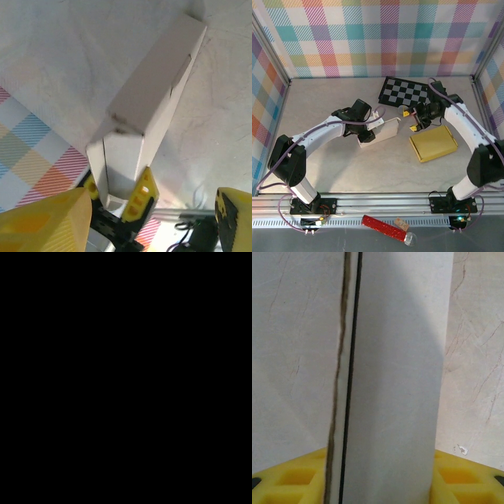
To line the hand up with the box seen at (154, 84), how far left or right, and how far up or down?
0.2 centimeters right, then 2.0 centimeters up
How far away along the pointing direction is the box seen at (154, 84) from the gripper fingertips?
8.5 centimeters
